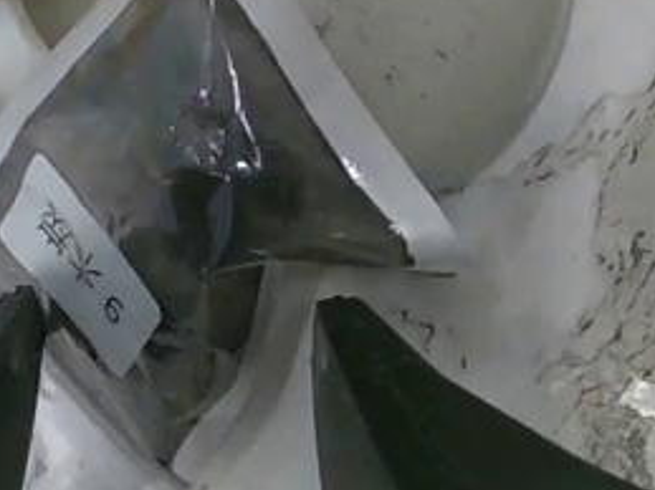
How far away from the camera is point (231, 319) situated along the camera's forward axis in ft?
0.426

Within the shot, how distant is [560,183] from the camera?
0.151 meters

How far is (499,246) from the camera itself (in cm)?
15.4

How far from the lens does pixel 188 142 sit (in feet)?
0.394

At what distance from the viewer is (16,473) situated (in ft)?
0.421

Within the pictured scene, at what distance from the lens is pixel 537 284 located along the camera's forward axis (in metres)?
0.154

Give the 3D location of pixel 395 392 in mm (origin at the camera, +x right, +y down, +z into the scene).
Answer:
(7, 15, 104)

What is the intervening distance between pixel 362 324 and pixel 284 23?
0.040 m

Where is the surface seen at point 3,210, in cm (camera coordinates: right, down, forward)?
(-4.7, -0.5, 13.9)

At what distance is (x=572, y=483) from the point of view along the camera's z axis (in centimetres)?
8.1

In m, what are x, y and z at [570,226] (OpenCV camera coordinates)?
(0.036, -0.003, 0.152)

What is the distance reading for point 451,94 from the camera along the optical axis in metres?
0.129

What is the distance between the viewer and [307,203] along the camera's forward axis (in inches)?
4.68

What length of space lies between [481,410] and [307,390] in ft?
0.215
